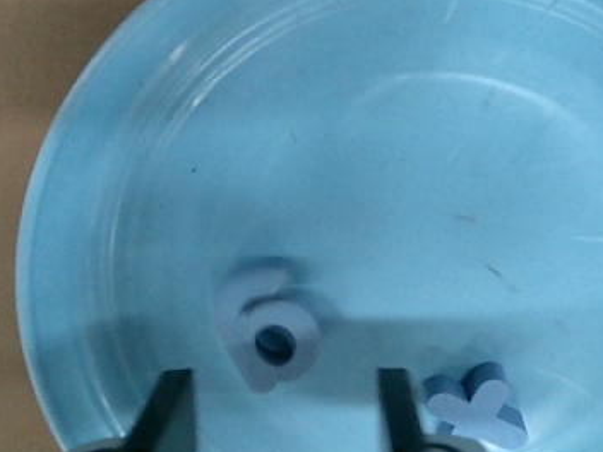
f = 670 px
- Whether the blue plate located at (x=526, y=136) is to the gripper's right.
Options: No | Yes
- Yes
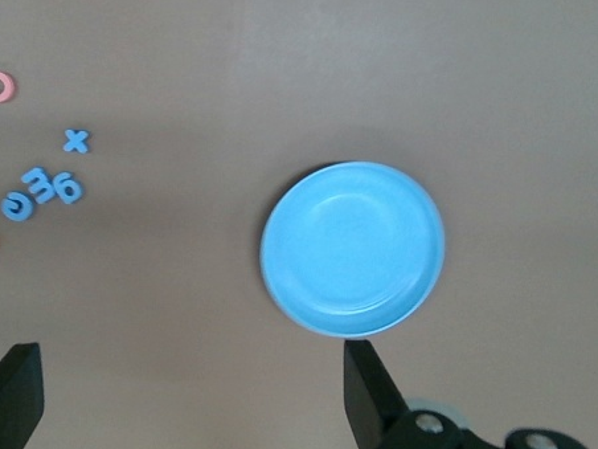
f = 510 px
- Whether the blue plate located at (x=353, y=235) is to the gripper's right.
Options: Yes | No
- Yes
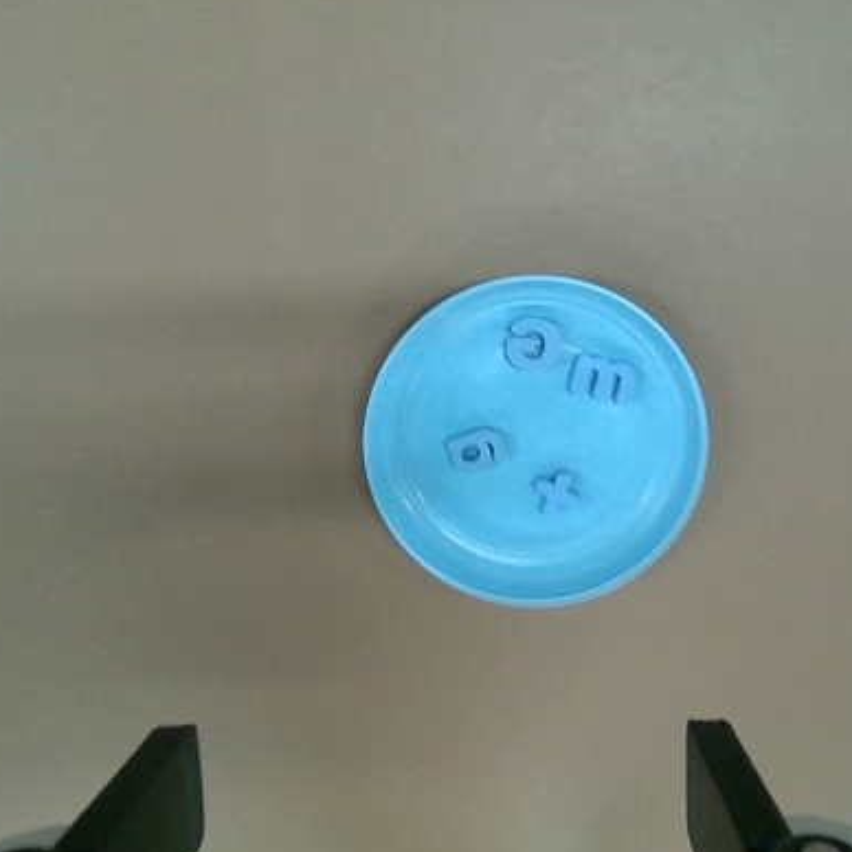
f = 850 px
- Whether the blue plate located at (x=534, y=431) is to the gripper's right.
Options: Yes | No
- Yes
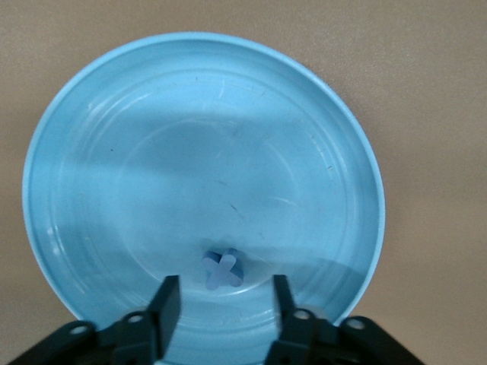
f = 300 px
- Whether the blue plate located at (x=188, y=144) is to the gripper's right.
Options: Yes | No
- No
